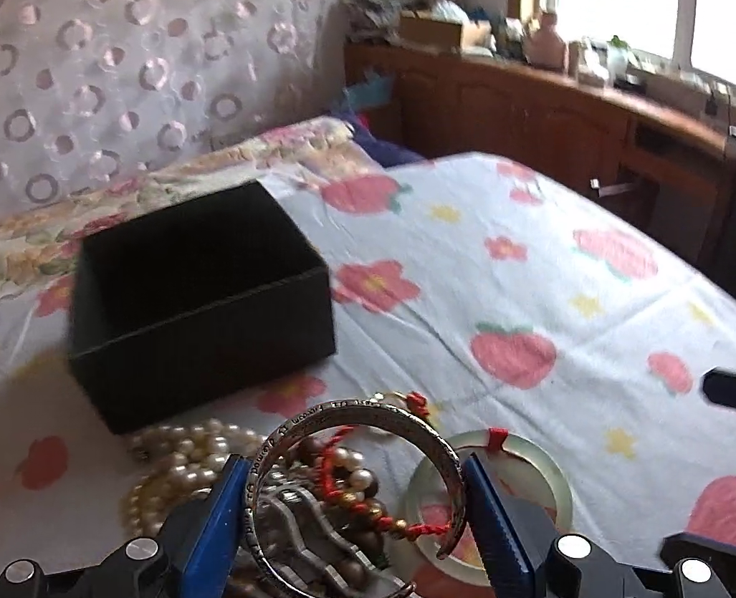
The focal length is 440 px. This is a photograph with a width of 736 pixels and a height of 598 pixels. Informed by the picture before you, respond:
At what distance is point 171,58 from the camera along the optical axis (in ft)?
5.315

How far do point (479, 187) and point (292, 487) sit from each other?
34.1 centimetres

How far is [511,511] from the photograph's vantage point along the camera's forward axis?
8.4 cm

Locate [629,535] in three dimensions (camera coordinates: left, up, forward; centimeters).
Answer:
(-11.6, -9.9, 14.7)

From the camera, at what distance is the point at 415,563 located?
0.147m

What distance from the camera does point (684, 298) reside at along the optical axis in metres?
0.279

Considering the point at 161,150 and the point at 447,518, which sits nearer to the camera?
the point at 447,518

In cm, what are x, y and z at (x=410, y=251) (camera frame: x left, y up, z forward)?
(-3.1, 3.5, 31.8)

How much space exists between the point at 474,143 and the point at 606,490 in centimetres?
164.3

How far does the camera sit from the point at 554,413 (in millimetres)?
202

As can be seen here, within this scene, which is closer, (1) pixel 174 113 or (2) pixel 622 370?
(2) pixel 622 370

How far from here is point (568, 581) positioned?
63 millimetres

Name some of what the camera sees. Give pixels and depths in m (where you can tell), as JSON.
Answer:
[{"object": "wooden cabinet", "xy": [575, 107], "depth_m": 1.197}, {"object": "pale jade bangle", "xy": [558, 493]}, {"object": "silver engraved cuff bracelet", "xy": [365, 415]}, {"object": "pearl necklace", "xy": [188, 444]}, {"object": "open black box", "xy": [201, 322], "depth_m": 0.179}]

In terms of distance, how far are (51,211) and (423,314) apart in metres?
1.294

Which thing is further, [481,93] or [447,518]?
[481,93]

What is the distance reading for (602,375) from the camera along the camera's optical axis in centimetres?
22.1

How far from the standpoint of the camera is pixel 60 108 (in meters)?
1.426

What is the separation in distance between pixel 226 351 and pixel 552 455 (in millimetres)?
159
